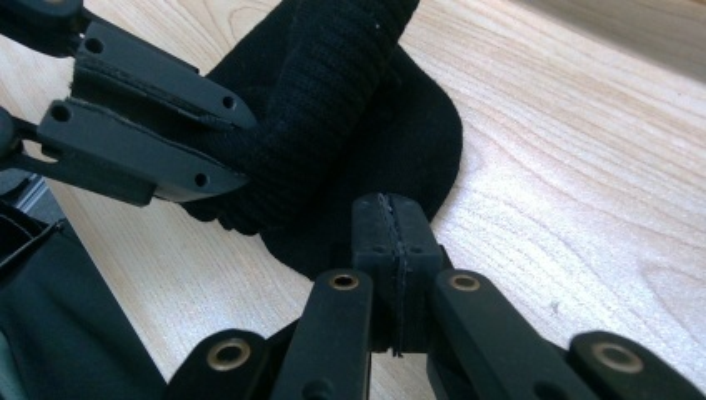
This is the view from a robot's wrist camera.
1. Give the depth of the spot at column 238, row 192 relative to the camera.
A. 11 cm
B. 16 cm
C. 5 cm
D. 7 cm
A
2. Relative to the camera, is the spot at column 169, row 30 nearer than the spot at column 228, row 129?
A. No
B. Yes
A
3. From this vantage point, how far off is the spot at column 566, row 67?
A. 25 cm
B. 12 cm
B
4. the depth at the spot at column 150, row 340?
A. 24 cm
B. 14 cm
B
5. camera to the spot at column 378, row 150 distance pls
A. 7 cm
B. 4 cm
C. 3 cm
D. 12 cm
D
